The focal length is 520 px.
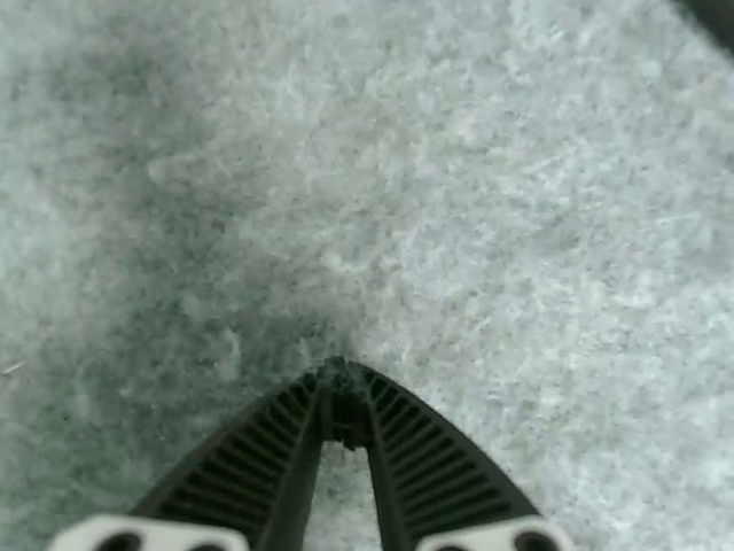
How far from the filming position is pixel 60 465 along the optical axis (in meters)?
0.131

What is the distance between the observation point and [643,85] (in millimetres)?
141

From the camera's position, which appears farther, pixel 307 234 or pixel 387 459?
pixel 307 234

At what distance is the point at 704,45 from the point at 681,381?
9.2 cm

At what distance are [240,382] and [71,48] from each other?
0.109 meters

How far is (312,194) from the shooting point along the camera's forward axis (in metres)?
0.139

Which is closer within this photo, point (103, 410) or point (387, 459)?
point (387, 459)

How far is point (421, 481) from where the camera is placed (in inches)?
3.50

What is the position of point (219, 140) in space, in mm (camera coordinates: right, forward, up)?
(-44, 143, 37)

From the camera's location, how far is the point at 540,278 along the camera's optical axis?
5.27 inches

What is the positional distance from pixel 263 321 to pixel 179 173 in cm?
4.7

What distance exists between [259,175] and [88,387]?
7.0 centimetres

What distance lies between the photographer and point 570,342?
132 mm

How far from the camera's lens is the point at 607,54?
14.3cm

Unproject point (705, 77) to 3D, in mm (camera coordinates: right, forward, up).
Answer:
(88, 141, 54)

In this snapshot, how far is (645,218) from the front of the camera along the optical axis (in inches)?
5.33

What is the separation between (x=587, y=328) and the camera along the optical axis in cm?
13.2

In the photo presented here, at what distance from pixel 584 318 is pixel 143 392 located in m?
0.114

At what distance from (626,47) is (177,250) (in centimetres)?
13.4

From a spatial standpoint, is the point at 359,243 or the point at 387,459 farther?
the point at 359,243

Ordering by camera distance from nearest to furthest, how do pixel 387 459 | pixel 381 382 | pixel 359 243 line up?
pixel 387 459, pixel 381 382, pixel 359 243

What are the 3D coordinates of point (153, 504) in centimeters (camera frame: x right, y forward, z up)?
(-3.4, 7.8, -3.4)

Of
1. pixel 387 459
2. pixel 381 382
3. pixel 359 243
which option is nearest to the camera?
pixel 387 459
